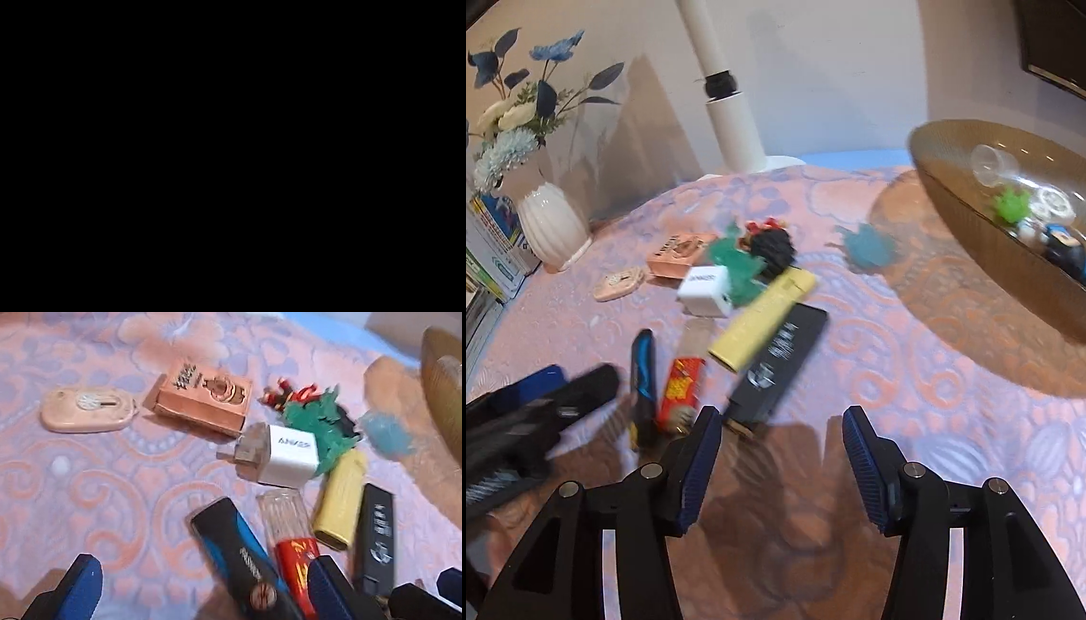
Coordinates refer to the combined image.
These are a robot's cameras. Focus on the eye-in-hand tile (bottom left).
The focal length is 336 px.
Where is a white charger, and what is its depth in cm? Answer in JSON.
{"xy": [276, 453], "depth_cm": 17.2}
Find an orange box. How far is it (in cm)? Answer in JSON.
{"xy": [202, 395], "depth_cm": 19.7}
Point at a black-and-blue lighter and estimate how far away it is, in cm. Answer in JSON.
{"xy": [249, 576], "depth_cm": 13.9}
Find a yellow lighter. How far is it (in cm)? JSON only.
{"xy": [340, 500], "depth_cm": 18.0}
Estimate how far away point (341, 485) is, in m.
0.188
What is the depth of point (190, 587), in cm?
14.3
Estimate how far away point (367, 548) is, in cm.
16.2
